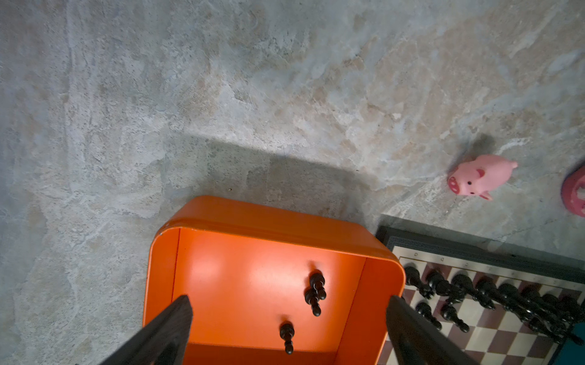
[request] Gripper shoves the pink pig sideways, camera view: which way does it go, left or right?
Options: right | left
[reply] right
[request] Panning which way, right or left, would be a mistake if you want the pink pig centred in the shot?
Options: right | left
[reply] left
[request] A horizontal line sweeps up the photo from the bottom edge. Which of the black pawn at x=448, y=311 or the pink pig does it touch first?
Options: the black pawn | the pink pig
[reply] the black pawn
